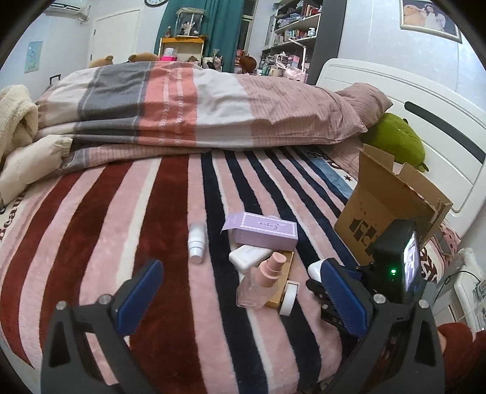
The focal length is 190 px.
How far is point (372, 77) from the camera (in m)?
0.740
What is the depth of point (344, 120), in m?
0.533
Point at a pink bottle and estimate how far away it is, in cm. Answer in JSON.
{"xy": [258, 286], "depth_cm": 18.0}
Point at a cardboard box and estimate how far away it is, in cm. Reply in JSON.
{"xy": [383, 196], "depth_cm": 21.6}
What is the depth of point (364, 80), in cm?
80.8
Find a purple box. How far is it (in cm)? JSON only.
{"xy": [255, 230], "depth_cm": 25.0}
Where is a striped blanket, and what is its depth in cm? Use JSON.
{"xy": [252, 355], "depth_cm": 15.1}
